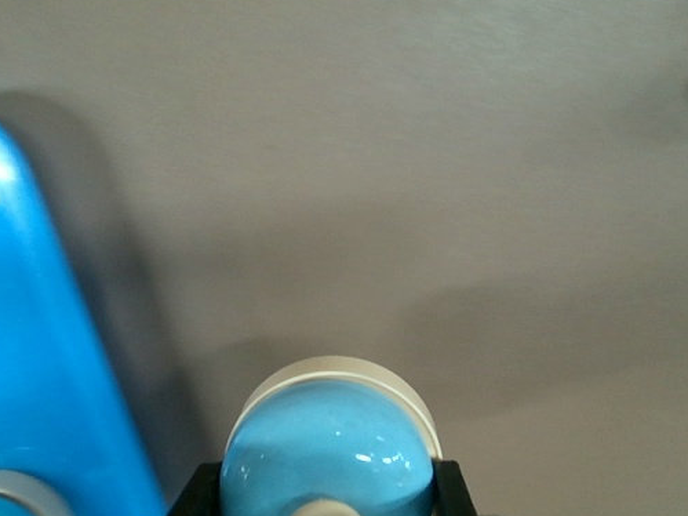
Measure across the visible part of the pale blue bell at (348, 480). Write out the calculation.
Physical size ≈ 5.5 cm
Edges: (222, 462), (433, 493)
Apparent size = √((433 − 222)² + (493 − 462)²) = 213 px
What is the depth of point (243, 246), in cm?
22.8
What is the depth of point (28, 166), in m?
0.217
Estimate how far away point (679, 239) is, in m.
0.234
